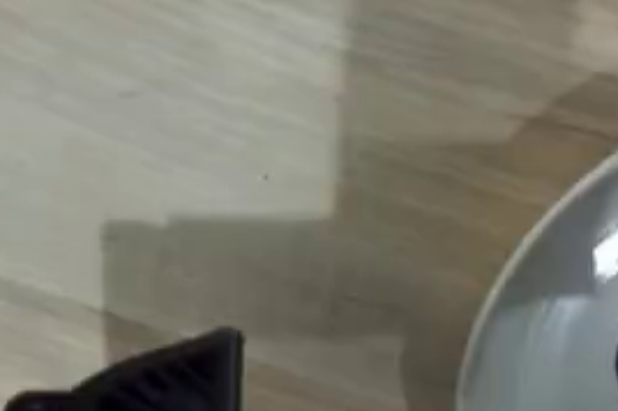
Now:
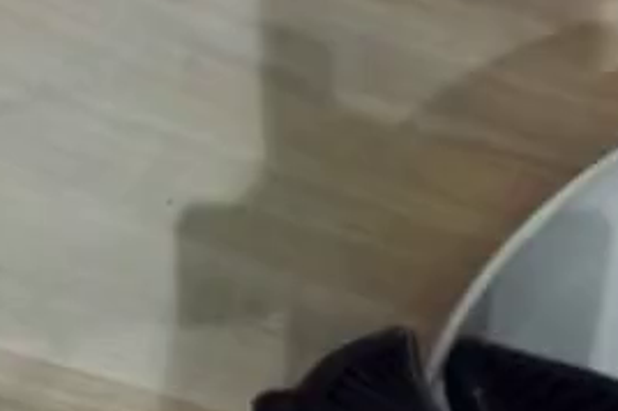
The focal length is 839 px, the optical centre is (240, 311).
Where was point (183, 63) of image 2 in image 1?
[277, 53]
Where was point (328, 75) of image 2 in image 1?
[405, 60]
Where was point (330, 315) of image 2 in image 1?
[412, 286]
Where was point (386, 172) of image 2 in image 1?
[460, 148]
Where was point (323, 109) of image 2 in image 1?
[401, 91]
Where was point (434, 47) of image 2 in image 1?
[501, 33]
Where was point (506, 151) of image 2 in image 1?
[573, 127]
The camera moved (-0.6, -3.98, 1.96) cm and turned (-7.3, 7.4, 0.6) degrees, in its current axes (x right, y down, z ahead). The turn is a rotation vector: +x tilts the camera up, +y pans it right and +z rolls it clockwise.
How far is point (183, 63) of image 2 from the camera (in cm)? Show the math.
Match in image 1: (277, 53)
Lens distortion: small
Corrected for the turn = (277, 53) rotated by (7.3, -7.4, -0.6) degrees = (164, -70)
Parallax in y = -70 − 63 = -133 px
Pixels from centre = -70 − 311 = -381 px
Depth = (focal length × move down − pixels from centre × move ahead) ÷ parallax = (839 × (-3.98) − (-381) × 1.96) ÷ (-133) = (-3339.22 − (-746.76)) ÷ (-133) = -2592.46 ÷ (-133) = 19.5 cm
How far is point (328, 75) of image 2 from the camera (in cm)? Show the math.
Match in image 1: (405, 60)
Lens distortion: small
Corrected for the turn = (405, 60) rotated by (7.3, -7.4, -0.6) degrees = (296, -58)
Parallax in y = -58 − 75 = -133 px
Pixels from centre = -58 − 311 = -369 px
Depth = (focal length × move down − pixels from centre × move ahead) ÷ parallax = (839 × (-3.98) − (-369) × 1.96) ÷ (-133) = (-3339.22 − (-723.24)) ÷ (-133) = -2615.98 ÷ (-133) = 19.7 cm
